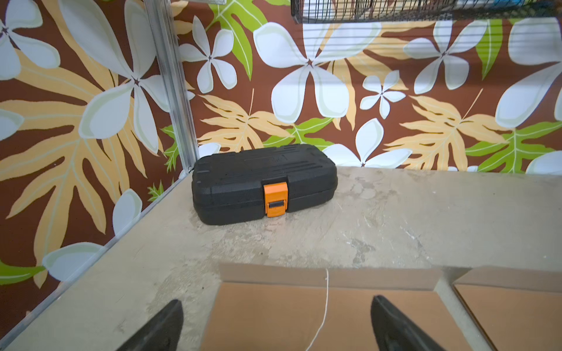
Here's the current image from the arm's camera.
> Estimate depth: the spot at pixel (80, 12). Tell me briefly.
Roughly 10.8 in.
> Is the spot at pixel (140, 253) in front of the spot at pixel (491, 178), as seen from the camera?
yes
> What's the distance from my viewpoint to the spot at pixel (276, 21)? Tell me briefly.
15.6 in or so.
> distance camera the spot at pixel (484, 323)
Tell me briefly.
I'd say 7.2 in.
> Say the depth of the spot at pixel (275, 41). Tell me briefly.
I'd estimate 16.2 in.
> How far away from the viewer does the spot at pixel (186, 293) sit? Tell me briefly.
8.5 in.
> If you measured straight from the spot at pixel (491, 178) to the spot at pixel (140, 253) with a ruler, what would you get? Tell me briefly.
Just about 27.0 in.
